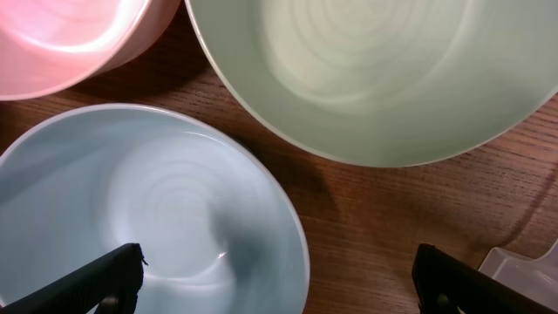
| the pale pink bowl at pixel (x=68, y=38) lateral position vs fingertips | 94 mm left |
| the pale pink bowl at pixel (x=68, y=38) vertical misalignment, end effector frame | 65 mm up |
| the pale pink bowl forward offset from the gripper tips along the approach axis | 66 mm |
